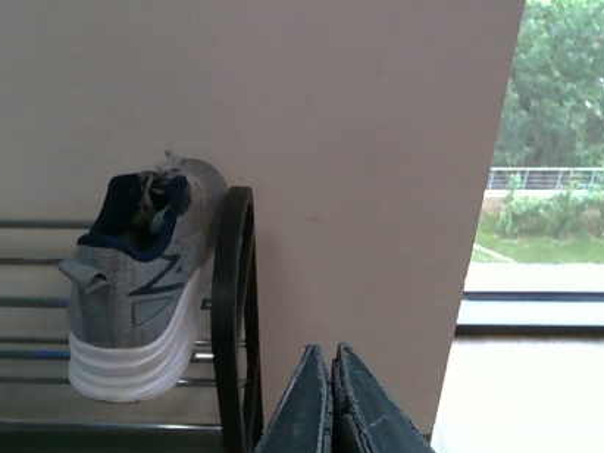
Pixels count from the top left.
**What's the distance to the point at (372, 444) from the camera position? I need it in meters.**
Relative to the camera, the point at (372, 444) sits at a depth of 0.074 meters.

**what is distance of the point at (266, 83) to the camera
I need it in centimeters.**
From the lens, the point at (266, 83) is about 51.9 centimeters away.

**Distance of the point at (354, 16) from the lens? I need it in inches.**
The point at (354, 16) sits 19.2 inches from the camera.

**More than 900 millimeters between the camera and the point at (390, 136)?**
No

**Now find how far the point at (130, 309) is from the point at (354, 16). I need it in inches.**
Going straight from the point at (354, 16) to the point at (130, 309) covers 12.0 inches.

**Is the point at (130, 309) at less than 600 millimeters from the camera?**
Yes

